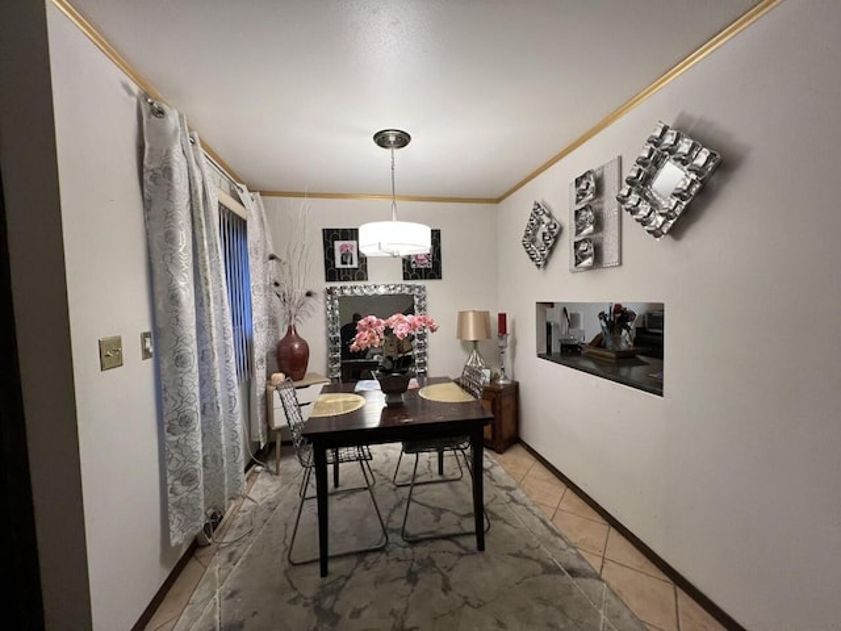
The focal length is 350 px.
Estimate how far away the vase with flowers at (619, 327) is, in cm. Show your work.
Opposite edges: (617, 303), (617, 350)
Actual size ≈ 35.5 cm
Apparent size = 350 - 303 = 47 px
Distance from the camera = focal length · actual size / apparent size = 350 · 35.5 / 47 = 264.4 cm
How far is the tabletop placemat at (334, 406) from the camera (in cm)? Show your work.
Opposite edges: (312, 406), (365, 402)
Actual size ≈ 31.6 cm
Apparent size = √((365 - 312)² + (406 - 402)²) = 53 px
Distance from the camera = focal length · actual size / apparent size = 350 · 31.6 / 53 = 208.7 cm
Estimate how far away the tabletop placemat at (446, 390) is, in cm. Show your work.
Opposite edges: (420, 396), (472, 395)
Actual size ≈ 33.8 cm
Apparent size = √((472 - 420)² + (396 - 395)²) = 52 px
Distance from the camera = focal length · actual size / apparent size = 350 · 33.8 / 52 = 227.5 cm
